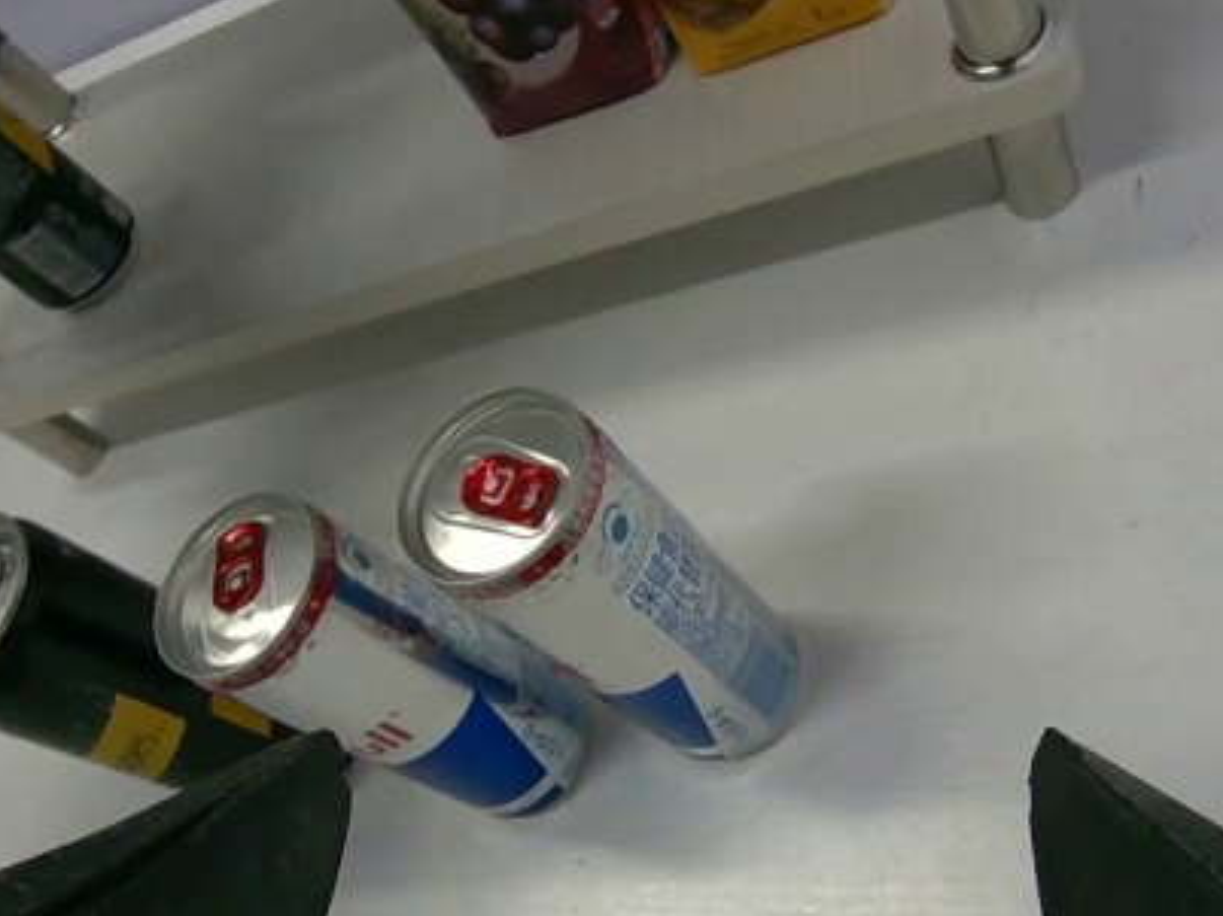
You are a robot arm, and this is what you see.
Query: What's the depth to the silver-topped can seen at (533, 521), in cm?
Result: Roughly 26.2 cm.
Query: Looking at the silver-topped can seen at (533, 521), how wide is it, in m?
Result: About 0.047 m.
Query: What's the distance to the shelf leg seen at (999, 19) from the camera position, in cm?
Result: Maybe 33.4 cm.
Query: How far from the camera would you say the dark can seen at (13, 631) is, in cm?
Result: It's 30.9 cm away.
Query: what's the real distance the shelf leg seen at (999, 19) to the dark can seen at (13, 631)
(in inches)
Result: It comes to 12.4 in.
